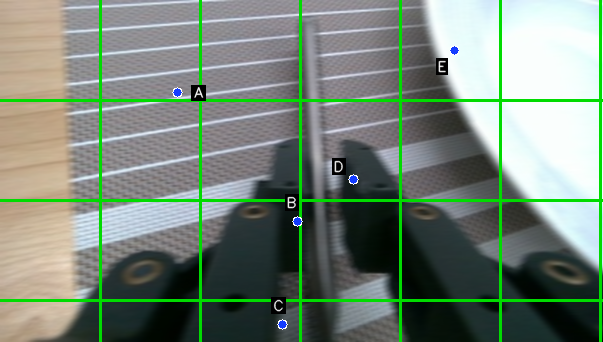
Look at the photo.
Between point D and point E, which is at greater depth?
Point E.

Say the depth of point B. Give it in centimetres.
About 7.6 cm.

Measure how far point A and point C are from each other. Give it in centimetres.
About 9.1 cm.

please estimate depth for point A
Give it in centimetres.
About 11.9 cm.

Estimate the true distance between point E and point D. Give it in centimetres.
About 6.1 cm.

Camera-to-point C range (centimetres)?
About 9.0 cm.

